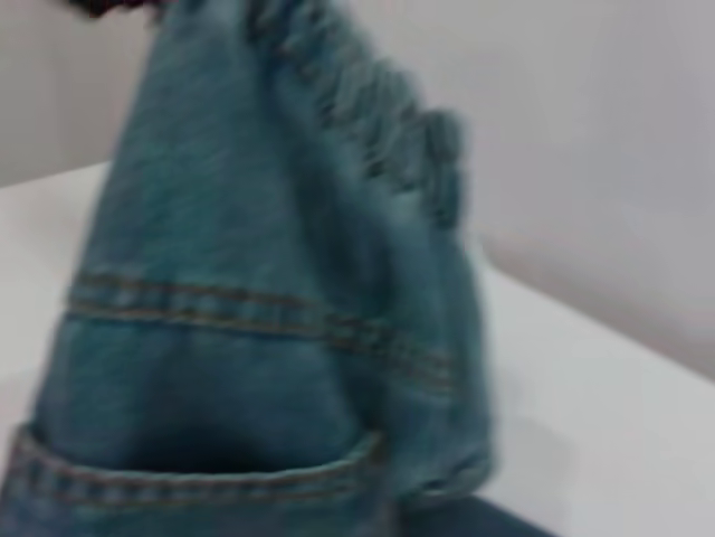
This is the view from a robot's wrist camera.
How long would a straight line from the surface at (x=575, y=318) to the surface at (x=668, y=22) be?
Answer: 18.6 centimetres
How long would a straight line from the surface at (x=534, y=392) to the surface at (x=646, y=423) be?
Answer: 5.9 centimetres
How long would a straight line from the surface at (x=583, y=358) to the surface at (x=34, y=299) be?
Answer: 37.3 centimetres
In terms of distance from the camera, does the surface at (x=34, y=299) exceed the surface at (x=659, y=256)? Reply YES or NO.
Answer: YES
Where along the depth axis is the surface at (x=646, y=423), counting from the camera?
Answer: 36.0 centimetres
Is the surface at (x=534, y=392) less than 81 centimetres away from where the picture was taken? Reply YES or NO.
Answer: YES
